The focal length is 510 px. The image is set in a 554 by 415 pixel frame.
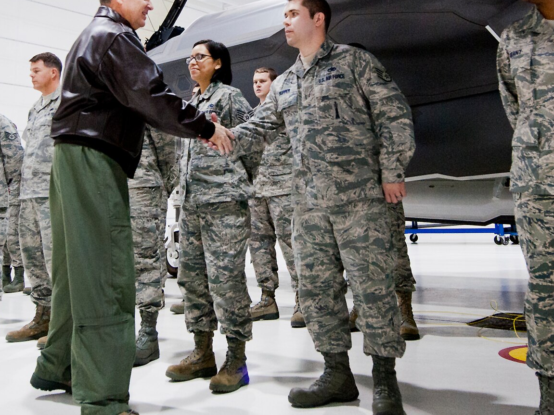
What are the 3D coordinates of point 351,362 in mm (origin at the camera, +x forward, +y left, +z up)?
(2761, -390, -814)

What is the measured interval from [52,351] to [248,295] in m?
0.86

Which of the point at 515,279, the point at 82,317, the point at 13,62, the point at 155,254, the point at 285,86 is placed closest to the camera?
the point at 82,317

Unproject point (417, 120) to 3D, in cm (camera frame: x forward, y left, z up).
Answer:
(351, -96, 60)

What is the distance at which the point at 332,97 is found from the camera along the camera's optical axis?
2.02 meters

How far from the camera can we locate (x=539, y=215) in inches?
64.8

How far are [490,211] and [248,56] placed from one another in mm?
2319

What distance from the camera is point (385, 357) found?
193 centimetres

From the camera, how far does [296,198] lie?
2132 mm

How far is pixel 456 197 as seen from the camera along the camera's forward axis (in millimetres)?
4331

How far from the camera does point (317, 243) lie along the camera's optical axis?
2.05 metres

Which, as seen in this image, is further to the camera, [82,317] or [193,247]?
[193,247]

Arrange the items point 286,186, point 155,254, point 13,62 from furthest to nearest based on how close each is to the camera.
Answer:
1. point 13,62
2. point 286,186
3. point 155,254

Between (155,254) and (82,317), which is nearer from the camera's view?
(82,317)

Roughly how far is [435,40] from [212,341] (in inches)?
83.8

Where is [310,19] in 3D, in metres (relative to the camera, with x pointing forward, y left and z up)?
(2.11, -0.14, 0.79)

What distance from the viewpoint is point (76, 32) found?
1028cm

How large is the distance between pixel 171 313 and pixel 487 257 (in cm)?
560

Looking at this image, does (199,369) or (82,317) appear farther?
(199,369)

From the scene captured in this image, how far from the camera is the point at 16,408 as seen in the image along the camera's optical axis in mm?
2134

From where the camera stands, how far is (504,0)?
2.60 meters

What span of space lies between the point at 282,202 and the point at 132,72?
2390 mm

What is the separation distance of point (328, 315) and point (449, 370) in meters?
0.84
